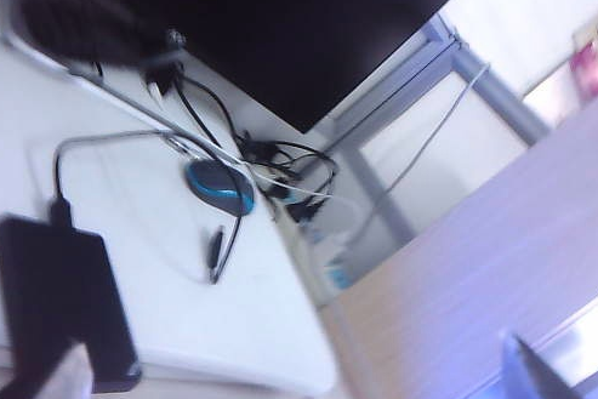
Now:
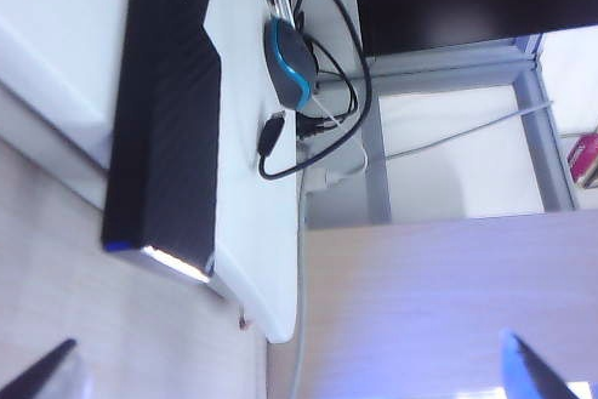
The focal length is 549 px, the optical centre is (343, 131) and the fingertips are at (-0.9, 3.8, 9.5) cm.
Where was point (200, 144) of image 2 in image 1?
[95, 299]
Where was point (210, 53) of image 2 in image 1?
[88, 240]
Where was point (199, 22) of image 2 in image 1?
[69, 227]
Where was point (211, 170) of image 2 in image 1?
[115, 310]
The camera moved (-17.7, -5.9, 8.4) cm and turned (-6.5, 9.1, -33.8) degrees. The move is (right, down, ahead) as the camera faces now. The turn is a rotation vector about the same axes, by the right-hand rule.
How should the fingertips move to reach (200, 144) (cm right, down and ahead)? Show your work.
Match in image 1: (95, 299)
Lens distortion: small
Corrected for the turn = (95, 299) rotated by (6.5, -9.1, 33.8) degrees = (-51, 44)
Disparity in x = -51 - 200 = -251 px
Pixels from centre = -51 - 343 = -394 px
Depth = (focal length * move right - pixels from centre * move ahead) / disparity = (549 * (-17.7) - (-394) * 8.4) / (-251) = (-9717.3 - (-3309.6)) / (-251) = -6407.7 / (-251) = 25.5 cm
Right of the camera = (x - centre x) * depth / focal length = (200 - 343) * 25.5 / 549 = -6.6 cm
Down from the camera = (y - centre y) * depth / focal length = (144 - 131) * 25.5 / 549 = 0.6 cm
Offset = (right, down, depth) - fingertips = (-6.6, 0.6, 25.5) - (-0.9, 3.8, 9.5) = (-5.7, -3.2, 16.0) cm
Between the fingers? no
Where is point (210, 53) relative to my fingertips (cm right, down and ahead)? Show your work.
Match in image 1: (88, 240)
Lens distortion: small
Corrected for the turn = (88, 240) rotated by (6.5, -9.1, 33.8) degrees = (-24, -14)
Disparity in x = -24 - 210 = -234 px
Pixels from centre = -24 - 343 = -367 px
Depth = (focal length * move right - pixels from centre * move ahead) / disparity = (549 * (-17.7) - (-367) * 8.4) / (-234) = (-9717.3 - (-3082.8)) / (-234) = -6634.5 / (-234) = 28.4 cm
Right of the camera = (x - centre x) * depth / focal length = (210 - 343) * 28.4 / 549 = -6.9 cm
Down from the camera = (y - centre y) * depth / focal length = (53 - 131) * 28.4 / 549 = -4.0 cm
Offset = (right, down, depth) - fingertips = (-6.9, -4.0, 28.4) - (-0.9, 3.8, 9.5) = (-6.0, -7.8, 18.9) cm
Between the fingers? no
